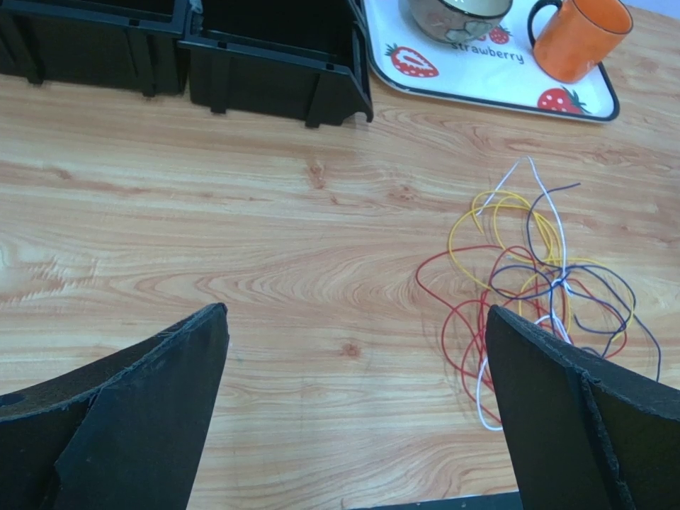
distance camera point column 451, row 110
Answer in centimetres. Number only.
52.7
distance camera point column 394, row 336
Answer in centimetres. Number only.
39.2
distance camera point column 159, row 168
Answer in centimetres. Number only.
40.1
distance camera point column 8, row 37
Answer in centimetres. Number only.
35.6
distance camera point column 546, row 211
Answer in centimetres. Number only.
50.0
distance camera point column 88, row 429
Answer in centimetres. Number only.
7.4
